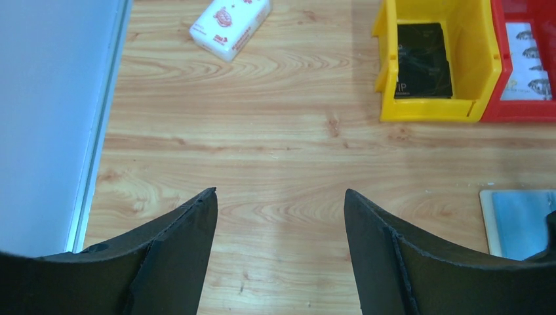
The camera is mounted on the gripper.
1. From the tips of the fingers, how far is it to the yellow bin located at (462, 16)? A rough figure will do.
378 mm.
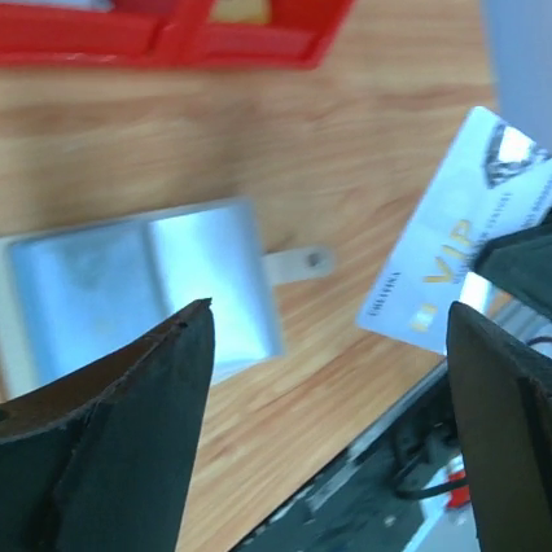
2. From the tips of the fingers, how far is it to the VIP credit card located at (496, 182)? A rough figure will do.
86 mm.
